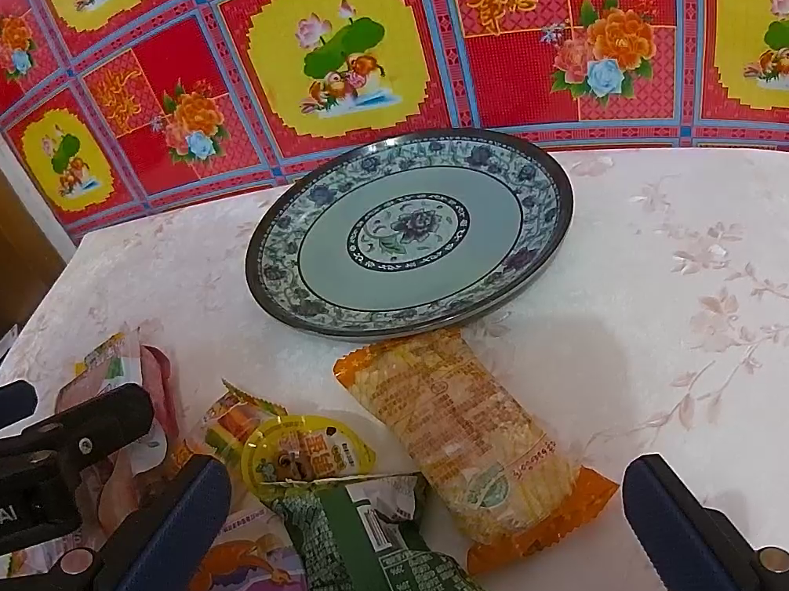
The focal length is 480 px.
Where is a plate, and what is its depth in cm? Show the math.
Location: (424, 230)
Opposite edges: (246, 275), (572, 193)
Apparent size = √((572 - 246)² + (275 - 193)²) = 336 px
Physical size ≈ 17.2 cm
Distance from the camera = focal length · physical size / apparent size = 480 · 17.2 / 336 = 24.6 cm
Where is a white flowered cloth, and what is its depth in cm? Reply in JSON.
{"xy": [721, 315], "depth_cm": 17.6}
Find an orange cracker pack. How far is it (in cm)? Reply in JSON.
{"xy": [515, 496], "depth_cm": 13.3}
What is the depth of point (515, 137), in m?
0.274
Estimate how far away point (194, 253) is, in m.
0.305
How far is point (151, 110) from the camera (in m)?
0.304
